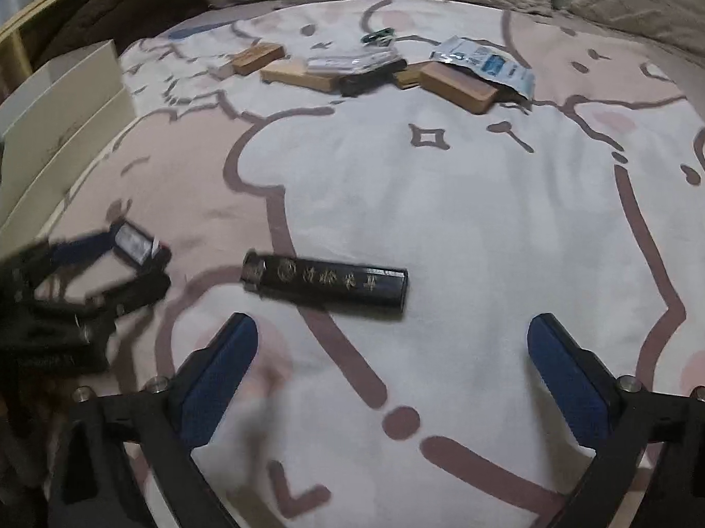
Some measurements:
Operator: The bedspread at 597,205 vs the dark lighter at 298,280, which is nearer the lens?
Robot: dark lighter
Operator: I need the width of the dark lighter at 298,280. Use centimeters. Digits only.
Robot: 1.8
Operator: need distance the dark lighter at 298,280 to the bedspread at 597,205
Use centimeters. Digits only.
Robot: 17.1
